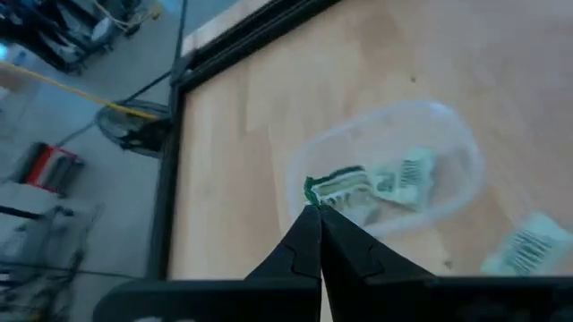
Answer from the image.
- What's the distance from my viewpoint to pixel column 162, row 94 in m? A rough figure will do.
- 2.4 metres.
- I'd like the distance from the camera to pixel column 252, row 76. Answer in m. A rough figure will do.
- 0.4 metres.
- Is pixel column 122, row 30 nearer to the camera than pixel column 534, row 159, or the other way round?
- Pixel column 534, row 159.
- Find the depth of pixel column 49, row 72. Answer in m. A rough figure will do.
- 4.3 metres.
- Pixel column 122, row 30 to pixel column 252, row 76, how far in m? A rough figure will do.
- 4.0 metres.
- What's the 3D distance pixel column 124, row 74 to pixel column 534, row 159 in m? A rough figure will do.
- 3.6 metres.
- how far away is pixel column 49, row 72 from pixel column 136, row 37
Answer in m. A rough figure will do.
- 2.1 metres.
